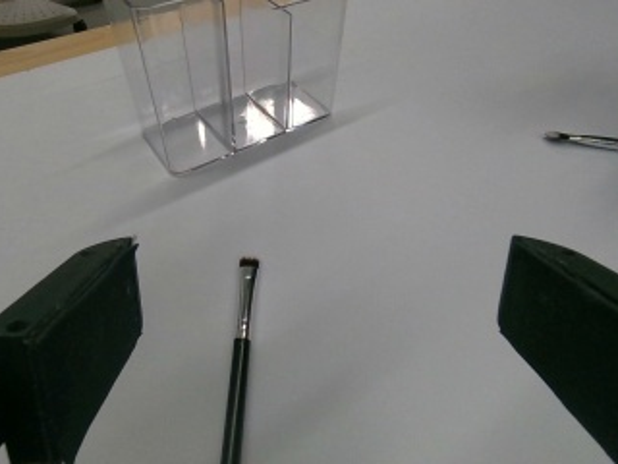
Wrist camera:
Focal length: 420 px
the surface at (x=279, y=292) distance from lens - 20.8 centimeters
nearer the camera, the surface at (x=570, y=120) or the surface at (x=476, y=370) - the surface at (x=476, y=370)
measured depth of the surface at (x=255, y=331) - 19.4 centimeters
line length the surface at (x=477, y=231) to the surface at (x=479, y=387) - 9.2 centimeters
